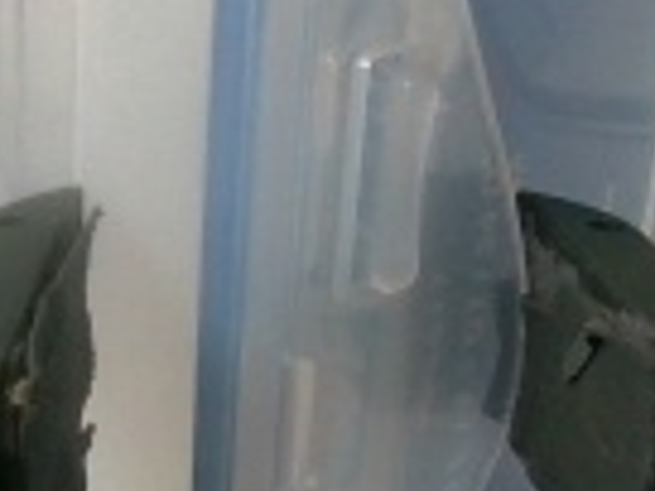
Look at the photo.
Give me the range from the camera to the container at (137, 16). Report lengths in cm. That's 9.3 cm.
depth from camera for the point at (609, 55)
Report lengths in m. Roughly 0.146 m.
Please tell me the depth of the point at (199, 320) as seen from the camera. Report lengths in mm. 90 mm, roughly.
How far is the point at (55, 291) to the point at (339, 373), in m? I get 0.026 m.
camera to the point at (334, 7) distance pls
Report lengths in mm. The depth is 83 mm.
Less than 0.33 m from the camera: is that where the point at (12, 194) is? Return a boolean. true
